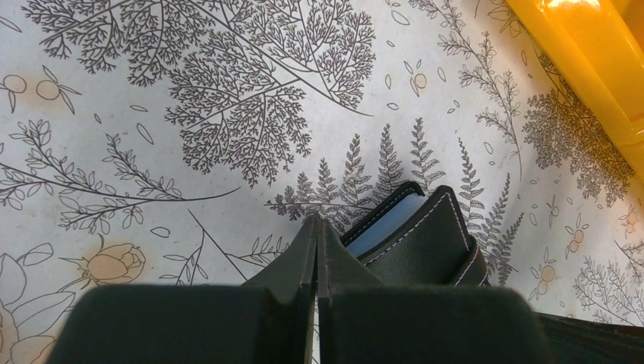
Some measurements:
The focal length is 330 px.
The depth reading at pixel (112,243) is 12.5 centimetres.
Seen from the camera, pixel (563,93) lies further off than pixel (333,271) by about 12.1 centimetres.
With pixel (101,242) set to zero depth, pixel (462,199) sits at 6.1 centimetres.
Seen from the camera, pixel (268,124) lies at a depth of 14.2 centimetres.
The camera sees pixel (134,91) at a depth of 12.3 centimetres.
